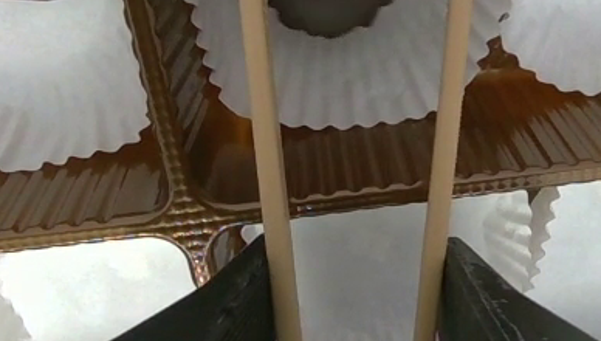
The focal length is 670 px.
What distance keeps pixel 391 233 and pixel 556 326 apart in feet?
0.368

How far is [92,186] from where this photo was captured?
15.8cm

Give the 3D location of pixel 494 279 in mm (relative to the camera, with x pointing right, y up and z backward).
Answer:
(32, -18, -108)

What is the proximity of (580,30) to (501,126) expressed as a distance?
0.037 metres

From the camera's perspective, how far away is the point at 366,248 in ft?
0.670

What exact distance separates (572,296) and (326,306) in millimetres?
79

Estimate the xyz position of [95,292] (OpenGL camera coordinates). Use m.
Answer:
(-0.062, -0.037, -0.211)

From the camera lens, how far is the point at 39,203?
0.510ft

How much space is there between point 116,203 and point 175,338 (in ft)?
0.225

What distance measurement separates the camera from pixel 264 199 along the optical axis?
0.128m

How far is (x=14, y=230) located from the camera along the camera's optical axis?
150 millimetres

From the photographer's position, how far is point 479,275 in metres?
0.110

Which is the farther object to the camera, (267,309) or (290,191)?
(290,191)

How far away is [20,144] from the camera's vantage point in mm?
169

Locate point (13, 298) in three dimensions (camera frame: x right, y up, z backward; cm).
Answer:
(-8.6, -3.8, -21.0)

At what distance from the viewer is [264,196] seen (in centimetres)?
12.8

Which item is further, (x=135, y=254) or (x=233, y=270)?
(x=135, y=254)

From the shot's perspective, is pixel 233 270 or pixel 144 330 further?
pixel 233 270

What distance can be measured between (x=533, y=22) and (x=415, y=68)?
0.105 ft

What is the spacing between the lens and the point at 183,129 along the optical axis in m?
0.139

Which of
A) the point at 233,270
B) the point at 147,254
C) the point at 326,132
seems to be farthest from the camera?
the point at 147,254

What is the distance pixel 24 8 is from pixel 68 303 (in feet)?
0.302

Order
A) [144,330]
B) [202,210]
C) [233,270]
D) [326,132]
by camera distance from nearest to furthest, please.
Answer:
1. [144,330]
2. [233,270]
3. [202,210]
4. [326,132]
